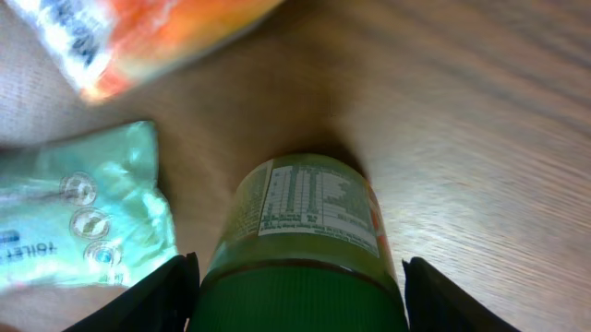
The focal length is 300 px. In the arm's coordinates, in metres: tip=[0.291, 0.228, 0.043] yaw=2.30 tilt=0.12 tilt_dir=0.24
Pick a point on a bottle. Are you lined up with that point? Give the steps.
Bottle: pixel (305, 230)
Spot straight below the gripper: (299, 183)
Error right in the image ≈ 0.004 m
Error up in the image ≈ 0.021 m (measured parallel to the ground, though from here the point appears below the landing spot)
Image right, in the arm's axes = (cos(yaw), sin(yaw)) = (cos(2.30), sin(2.30)) = (-0.666, 0.746)
Image up, in the arm's axes = (-sin(yaw), cos(yaw)) = (-0.746, -0.666)
Move = error right · image right + error up · image up = 0.004 · (-0.666, 0.746) + 0.021 · (-0.746, -0.666) = (-0.018, -0.011) m
Target = tip + move = (0.291, 0.228) + (-0.018, -0.011) = (0.273, 0.217) m
Length of the move = √((-0.018)² + (-0.011)²) = 0.021 m
Lined up (within 0.02 m)? 0.021 ≥ 0.02, so no
